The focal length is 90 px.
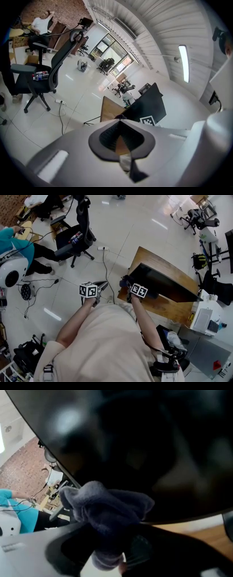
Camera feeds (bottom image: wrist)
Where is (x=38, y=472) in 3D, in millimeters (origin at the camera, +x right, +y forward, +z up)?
(-2820, 2401, 390)

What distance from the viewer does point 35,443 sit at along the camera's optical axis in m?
2.281

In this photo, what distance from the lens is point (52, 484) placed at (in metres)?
2.277

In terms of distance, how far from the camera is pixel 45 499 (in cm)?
156.3

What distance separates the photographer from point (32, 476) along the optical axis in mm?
2196

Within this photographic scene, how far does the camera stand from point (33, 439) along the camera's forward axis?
2.214 metres

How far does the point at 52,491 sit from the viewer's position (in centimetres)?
254.2

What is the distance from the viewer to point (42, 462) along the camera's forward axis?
2528mm

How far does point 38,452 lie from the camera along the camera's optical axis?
94.66 inches

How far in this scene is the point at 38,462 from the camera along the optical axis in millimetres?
2405
